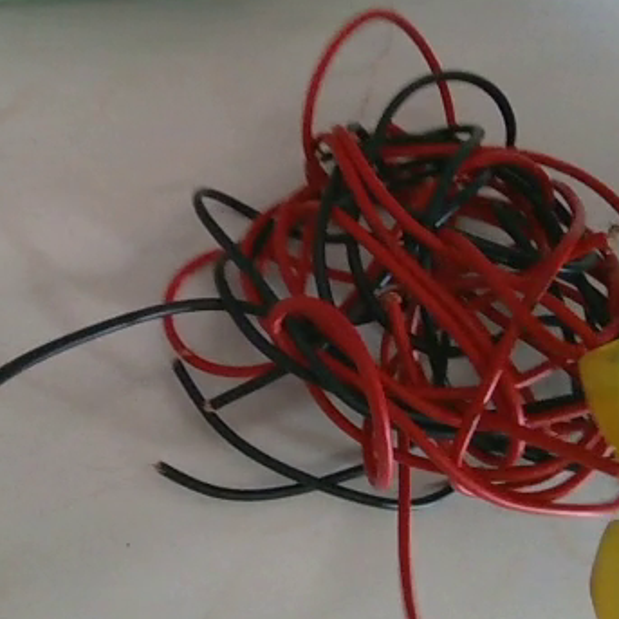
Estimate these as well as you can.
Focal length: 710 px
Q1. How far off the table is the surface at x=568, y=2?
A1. About 0.0 centimeters.

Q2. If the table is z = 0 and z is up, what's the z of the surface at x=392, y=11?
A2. About 0.0 centimeters.

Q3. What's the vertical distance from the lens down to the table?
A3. About 20.1 centimeters.

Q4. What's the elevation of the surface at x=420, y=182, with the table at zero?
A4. About 3.5 centimeters.

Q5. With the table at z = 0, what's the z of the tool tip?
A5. About 10.4 centimeters.

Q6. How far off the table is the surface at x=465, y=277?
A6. About 4.1 centimeters.

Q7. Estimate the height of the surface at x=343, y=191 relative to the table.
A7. About 3.8 centimeters.

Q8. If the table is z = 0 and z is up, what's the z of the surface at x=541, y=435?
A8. About 4.5 centimeters.

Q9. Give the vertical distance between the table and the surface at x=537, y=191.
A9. About 3.7 centimeters.

